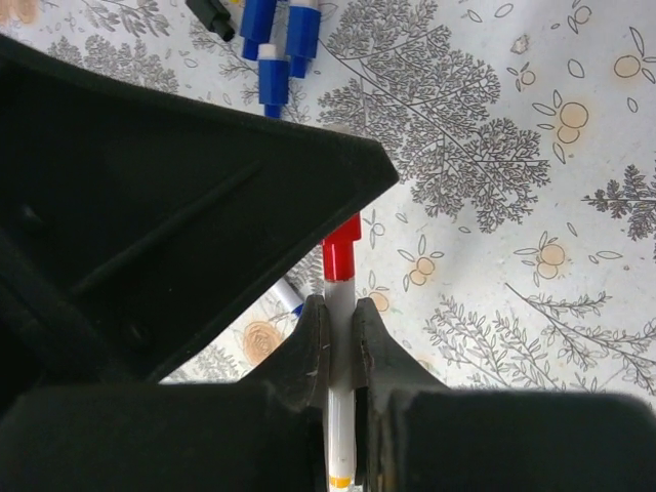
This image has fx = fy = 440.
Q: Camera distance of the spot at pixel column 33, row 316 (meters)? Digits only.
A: 0.079
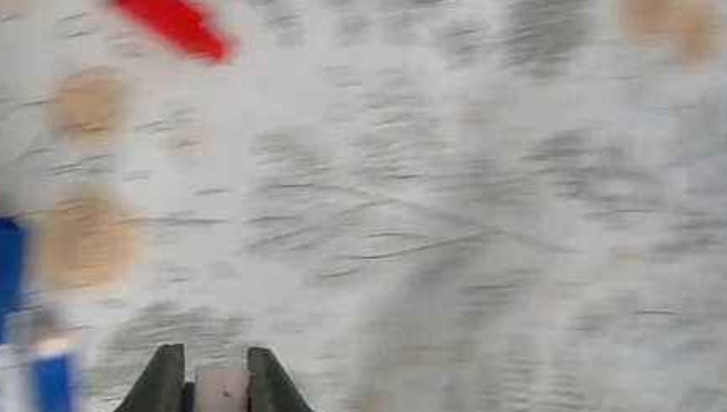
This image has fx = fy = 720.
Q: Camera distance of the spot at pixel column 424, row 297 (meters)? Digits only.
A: 0.289
